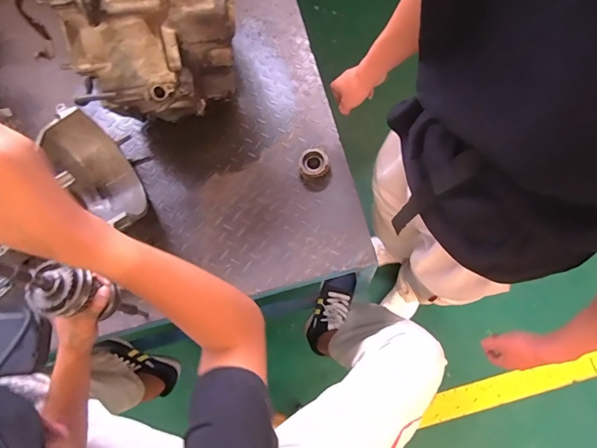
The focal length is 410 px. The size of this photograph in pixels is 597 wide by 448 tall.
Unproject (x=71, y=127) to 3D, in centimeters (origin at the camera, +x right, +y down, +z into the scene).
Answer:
(-44.8, -19.1, 84.0)

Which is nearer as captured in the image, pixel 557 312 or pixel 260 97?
pixel 260 97

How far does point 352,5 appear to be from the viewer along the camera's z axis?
172.0 centimetres

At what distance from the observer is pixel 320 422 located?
0.79 m

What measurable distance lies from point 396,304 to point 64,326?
3.287ft

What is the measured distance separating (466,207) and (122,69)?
0.60 m

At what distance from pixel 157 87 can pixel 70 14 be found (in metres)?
0.16

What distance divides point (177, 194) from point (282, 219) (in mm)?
235

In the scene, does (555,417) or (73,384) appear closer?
(73,384)

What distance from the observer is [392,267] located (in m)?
1.42

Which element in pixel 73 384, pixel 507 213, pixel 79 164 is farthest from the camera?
pixel 79 164

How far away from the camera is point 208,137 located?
0.94 meters

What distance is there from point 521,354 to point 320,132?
57.8 cm

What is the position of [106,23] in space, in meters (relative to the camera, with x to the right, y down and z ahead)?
(-0.307, -0.322, 0.676)

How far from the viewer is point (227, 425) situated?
0.45 m

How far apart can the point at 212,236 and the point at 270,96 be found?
35.1cm

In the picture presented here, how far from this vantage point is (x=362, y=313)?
1.03 m

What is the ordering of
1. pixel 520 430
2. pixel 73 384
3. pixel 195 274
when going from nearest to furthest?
pixel 195 274
pixel 73 384
pixel 520 430

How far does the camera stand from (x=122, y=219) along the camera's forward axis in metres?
0.74

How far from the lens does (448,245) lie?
583 millimetres

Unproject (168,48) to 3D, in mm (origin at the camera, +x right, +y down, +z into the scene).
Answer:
(-212, -289, 685)

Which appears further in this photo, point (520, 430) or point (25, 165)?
point (520, 430)

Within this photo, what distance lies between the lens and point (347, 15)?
5.625ft
